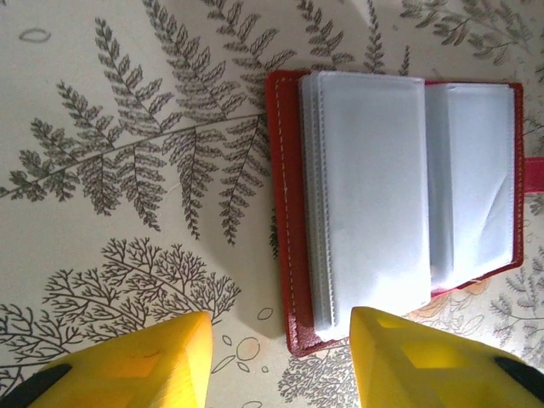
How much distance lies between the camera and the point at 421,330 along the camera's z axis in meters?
0.075

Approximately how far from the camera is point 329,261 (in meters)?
0.119

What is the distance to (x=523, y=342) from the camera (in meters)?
0.213

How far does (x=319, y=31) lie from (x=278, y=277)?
95 millimetres

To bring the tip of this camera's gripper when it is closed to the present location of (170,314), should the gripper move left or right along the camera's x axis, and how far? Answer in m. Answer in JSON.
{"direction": "left", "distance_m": 0.036}

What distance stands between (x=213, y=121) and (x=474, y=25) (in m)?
0.152

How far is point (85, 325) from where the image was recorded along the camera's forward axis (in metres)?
0.095

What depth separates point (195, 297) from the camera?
0.360 ft

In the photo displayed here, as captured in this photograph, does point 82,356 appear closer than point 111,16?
Yes

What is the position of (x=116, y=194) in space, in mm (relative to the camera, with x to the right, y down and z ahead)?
(-46, -3, 97)

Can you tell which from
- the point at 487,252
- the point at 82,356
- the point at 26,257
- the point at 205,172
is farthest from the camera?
the point at 487,252

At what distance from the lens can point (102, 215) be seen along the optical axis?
9.5 centimetres

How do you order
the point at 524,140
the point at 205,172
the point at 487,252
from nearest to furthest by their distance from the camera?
the point at 205,172 < the point at 487,252 < the point at 524,140

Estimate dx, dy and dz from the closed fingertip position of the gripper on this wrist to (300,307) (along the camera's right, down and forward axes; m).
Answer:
(0.008, 0.003, 0.028)

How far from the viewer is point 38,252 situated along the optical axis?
89mm

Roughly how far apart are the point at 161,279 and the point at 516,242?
0.193 meters

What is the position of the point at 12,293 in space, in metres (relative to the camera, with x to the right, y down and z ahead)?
(-0.069, 0.024, 0.087)

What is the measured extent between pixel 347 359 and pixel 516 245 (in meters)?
0.124

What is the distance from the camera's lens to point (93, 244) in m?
0.095

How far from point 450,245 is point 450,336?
0.310 feet

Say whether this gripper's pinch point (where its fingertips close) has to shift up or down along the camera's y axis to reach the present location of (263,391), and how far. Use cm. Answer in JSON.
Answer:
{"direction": "down", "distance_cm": 3.6}

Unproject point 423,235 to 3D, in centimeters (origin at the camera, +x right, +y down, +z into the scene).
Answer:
(6.3, 1.3, 14.0)

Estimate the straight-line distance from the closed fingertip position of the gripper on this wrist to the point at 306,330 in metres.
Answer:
0.034

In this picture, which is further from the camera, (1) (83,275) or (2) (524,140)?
(2) (524,140)

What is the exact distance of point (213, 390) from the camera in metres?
0.115

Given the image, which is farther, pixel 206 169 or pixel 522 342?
pixel 522 342

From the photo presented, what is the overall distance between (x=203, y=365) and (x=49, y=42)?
94 mm
